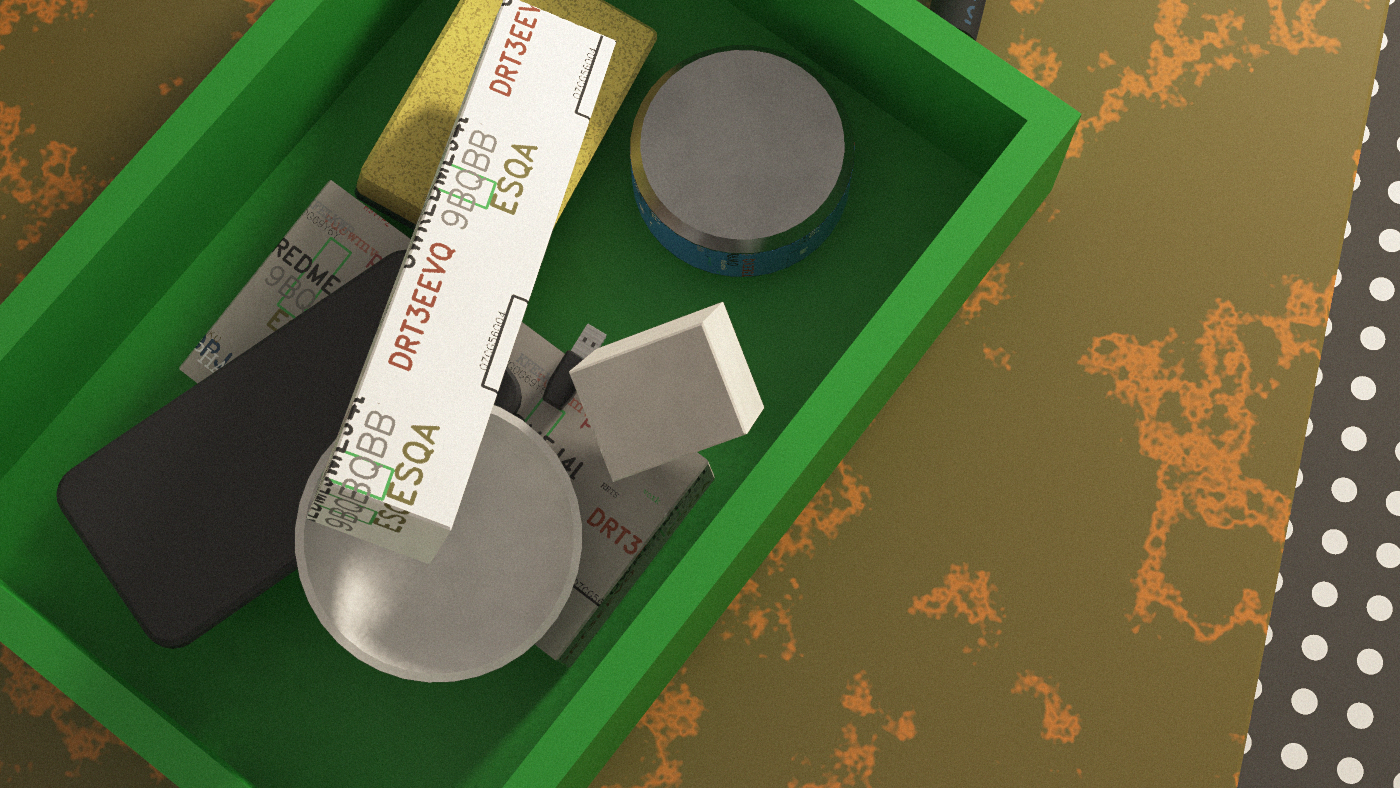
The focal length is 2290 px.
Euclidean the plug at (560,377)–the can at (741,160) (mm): 115
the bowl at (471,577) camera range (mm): 807
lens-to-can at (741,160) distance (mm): 860
